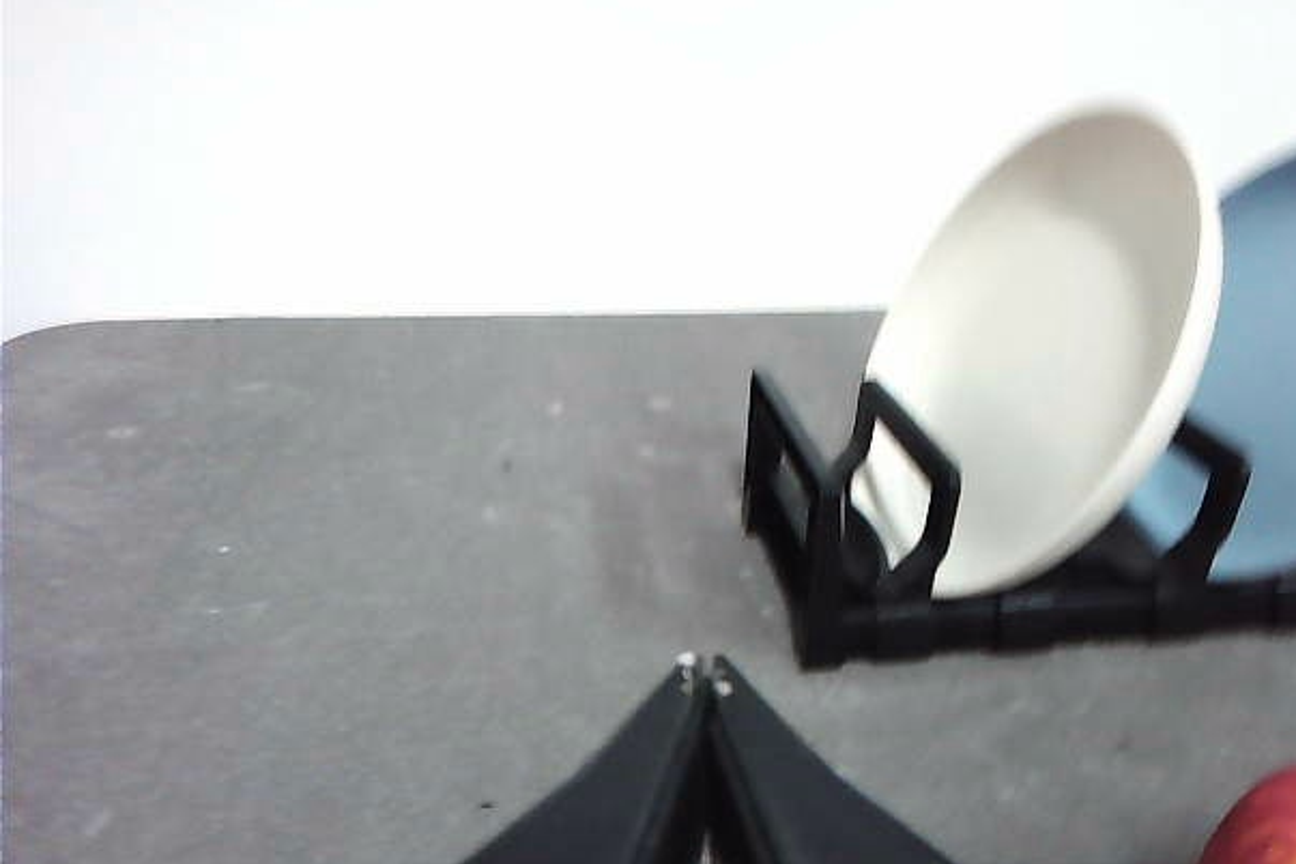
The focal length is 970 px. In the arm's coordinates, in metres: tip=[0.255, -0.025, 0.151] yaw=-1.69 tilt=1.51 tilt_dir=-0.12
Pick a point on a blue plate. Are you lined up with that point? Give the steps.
Blue plate: pixel (1286, 387)
Where the gripper would land, going straight down: below the image
Gap right in the image ≈ 0.259 m
Gap up in the image ≈ 0.306 m
Image right, in the arm's axes = (cos(yaw), sin(yaw)) = (cos(-1.69), sin(-1.69)) = (-0.119, -0.993)
Image up, in the arm's axes = (-sin(yaw), cos(yaw)) = (0.993, -0.119)
Move = gap right * image right + gap up * image up = 0.259 * (-0.119, -0.993) + 0.306 * (0.993, -0.119) = (0.273, -0.294) m
Goal = tip + move = (0.255, -0.025) + (0.273, -0.294) = (0.528, -0.319) m
Distance to move = sqrt(0.273^2 + (-0.294)^2) = 0.401 m
Lined up (within 0.02 m)? 0.401 >= 0.02, so no
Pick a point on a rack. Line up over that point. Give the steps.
Rack: pixel (856, 607)
Where the gripper would land, going straight down: below the image
Gap right in the image ≈ 0.064 m
Gap up in the image ≈ 0.220 m
Image right, in the arm's axes = (cos(yaw), sin(yaw)) = (cos(-1.69), sin(-1.69)) = (-0.119, -0.993)
Image up, in the arm's axes = (-sin(yaw), cos(yaw)) = (0.993, -0.119)
Move = gap right * image right + gap up * image up = 0.064 * (-0.119, -0.993) + 0.220 * (0.993, -0.119) = (0.211, -0.090) m
Goal = tip + move = (0.255, -0.025) + (0.211, -0.090) = (0.466, -0.115) m
Distance to move = sqrt(0.211^2 + (-0.090)^2) = 0.229 m
Lined up before moving (within 0.02 m)? 0.229 >= 0.02, so no
